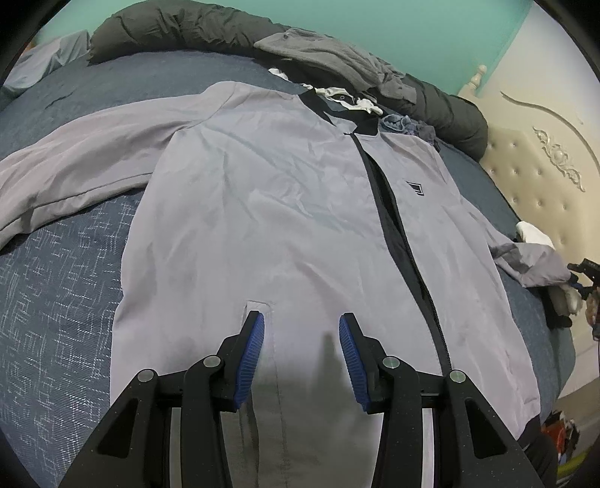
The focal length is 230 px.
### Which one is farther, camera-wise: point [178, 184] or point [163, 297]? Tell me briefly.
Point [178, 184] is the farther one.

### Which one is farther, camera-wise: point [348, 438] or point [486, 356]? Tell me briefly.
Point [486, 356] is the farther one.

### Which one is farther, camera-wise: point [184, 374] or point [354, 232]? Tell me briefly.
Point [354, 232] is the farther one.

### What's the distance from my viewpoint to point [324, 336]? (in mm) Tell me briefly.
Approximately 142 millimetres.

